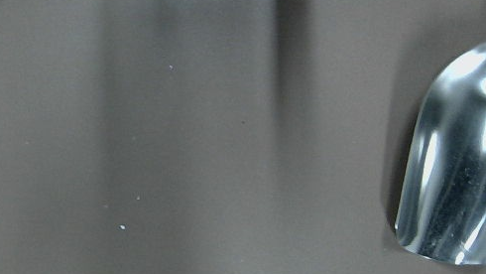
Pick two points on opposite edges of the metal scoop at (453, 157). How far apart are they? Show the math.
Actual size ~ 13.1 cm
Endpoints: (453, 61), (453, 263)
Size in the image = 263 - 61 = 202 px
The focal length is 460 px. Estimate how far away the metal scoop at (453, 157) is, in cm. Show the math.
Distance = focal length * actual size / size in the image = 460 * 13.1 / 202 = 29.8 cm
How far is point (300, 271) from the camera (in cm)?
32.0
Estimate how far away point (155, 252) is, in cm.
32.5
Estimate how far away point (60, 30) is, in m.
0.330
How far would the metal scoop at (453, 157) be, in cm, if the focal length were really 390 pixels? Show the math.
Distance = focal length * actual size / size in the image = 390 * 13.1 / 202 = 25.3 cm
